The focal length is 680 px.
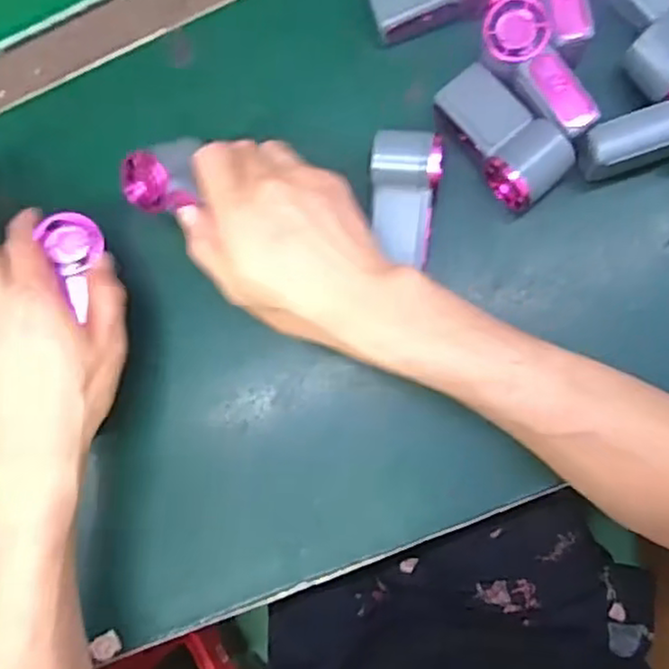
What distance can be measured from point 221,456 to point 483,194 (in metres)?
0.256

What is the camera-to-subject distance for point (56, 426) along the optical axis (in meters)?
0.403

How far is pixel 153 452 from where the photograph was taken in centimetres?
49.7

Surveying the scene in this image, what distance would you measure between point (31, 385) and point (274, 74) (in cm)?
27.1

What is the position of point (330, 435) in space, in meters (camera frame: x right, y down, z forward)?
(-0.002, 0.072, 0.471)

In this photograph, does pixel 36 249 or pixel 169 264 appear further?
pixel 169 264

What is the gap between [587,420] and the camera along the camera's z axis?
365 millimetres

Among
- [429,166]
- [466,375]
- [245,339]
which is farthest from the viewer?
[245,339]

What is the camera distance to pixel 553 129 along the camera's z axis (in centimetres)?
43.8

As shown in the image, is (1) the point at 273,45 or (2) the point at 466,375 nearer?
(2) the point at 466,375

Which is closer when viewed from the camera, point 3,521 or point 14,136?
point 3,521

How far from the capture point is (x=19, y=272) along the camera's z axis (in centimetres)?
42.7

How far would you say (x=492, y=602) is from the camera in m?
0.512

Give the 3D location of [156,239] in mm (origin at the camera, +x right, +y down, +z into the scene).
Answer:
(-126, -64, 501)

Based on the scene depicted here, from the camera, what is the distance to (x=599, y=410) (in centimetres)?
36.4

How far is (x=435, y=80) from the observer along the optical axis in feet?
1.563

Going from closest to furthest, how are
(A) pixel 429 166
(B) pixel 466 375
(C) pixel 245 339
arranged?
(B) pixel 466 375, (A) pixel 429 166, (C) pixel 245 339

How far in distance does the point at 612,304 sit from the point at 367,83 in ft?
0.737

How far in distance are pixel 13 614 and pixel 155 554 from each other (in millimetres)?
109

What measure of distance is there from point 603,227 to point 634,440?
0.167 m

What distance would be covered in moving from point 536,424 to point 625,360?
119mm

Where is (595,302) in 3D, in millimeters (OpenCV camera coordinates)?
(177, -19, 463)

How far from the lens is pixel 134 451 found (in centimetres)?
50.0
